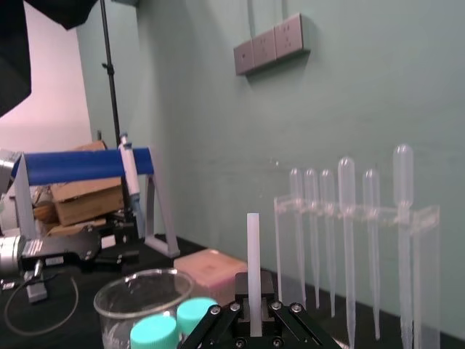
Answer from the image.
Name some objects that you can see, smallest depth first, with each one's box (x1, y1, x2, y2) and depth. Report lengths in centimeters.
clear plastic pipette: [393, 145, 413, 349]; 23.3 cm
clear plastic pipette: [363, 169, 380, 340]; 24.9 cm
clear plastic pipette: [338, 157, 356, 349]; 26.4 cm
clear plastic pipette: [320, 169, 336, 317]; 28.7 cm
clear glass beaker: [94, 268, 194, 349]; 30.0 cm
clear plastic pipette: [304, 169, 320, 308]; 30.8 cm
clear plastic pipette: [289, 168, 306, 308]; 32.4 cm
clear acrylic rack: [274, 193, 440, 349]; 33.5 cm
cardboard box: [174, 249, 247, 306]; 46.7 cm
wall power socket: [234, 14, 310, 76]; 74.1 cm
cardboard box: [46, 219, 106, 236]; 168.4 cm
cardboard box: [51, 141, 124, 226]; 177.7 cm

